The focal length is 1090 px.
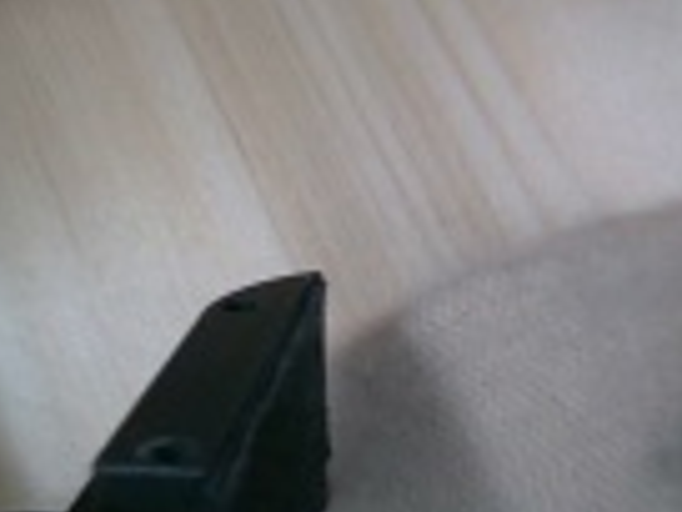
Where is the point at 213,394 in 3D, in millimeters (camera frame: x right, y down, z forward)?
(-9, 10, 82)

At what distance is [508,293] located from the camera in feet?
0.447

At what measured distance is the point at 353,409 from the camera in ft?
0.434

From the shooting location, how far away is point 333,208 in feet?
0.502

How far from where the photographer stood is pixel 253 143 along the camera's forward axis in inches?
6.13

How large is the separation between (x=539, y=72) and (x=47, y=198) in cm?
7.1

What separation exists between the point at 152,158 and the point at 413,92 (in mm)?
37

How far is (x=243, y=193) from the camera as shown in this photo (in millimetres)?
155

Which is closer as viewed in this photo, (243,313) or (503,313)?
(243,313)

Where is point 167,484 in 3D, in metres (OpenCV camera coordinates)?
(-0.011, 0.015, 0.071)

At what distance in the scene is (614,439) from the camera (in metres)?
0.123

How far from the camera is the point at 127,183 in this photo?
6.18 inches

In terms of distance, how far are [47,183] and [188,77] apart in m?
0.024

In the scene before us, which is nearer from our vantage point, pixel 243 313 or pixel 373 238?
pixel 243 313

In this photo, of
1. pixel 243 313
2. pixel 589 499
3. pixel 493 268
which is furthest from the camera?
pixel 493 268

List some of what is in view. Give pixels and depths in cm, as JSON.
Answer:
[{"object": "cream glove", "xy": [599, 404], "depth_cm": 12.5}]

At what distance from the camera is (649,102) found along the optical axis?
0.493 feet

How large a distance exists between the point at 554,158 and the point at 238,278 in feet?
0.153
